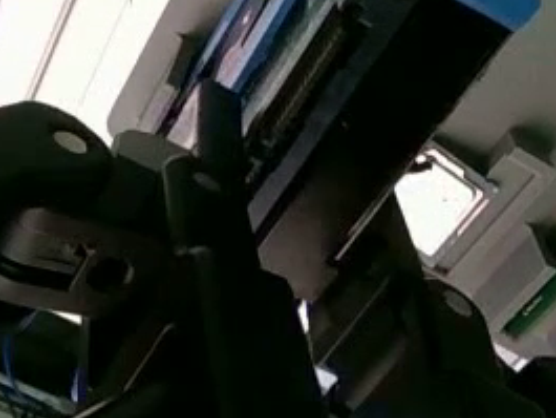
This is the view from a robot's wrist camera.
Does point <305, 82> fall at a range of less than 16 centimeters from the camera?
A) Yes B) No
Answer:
A)
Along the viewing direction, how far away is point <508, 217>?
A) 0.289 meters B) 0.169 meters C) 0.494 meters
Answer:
A)
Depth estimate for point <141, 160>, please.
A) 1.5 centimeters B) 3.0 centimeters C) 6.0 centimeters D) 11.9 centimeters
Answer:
D)
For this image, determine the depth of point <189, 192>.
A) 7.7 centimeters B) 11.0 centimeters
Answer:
B)
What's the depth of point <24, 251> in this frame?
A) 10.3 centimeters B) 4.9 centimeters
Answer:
A)
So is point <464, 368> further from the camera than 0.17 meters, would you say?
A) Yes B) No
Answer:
B)
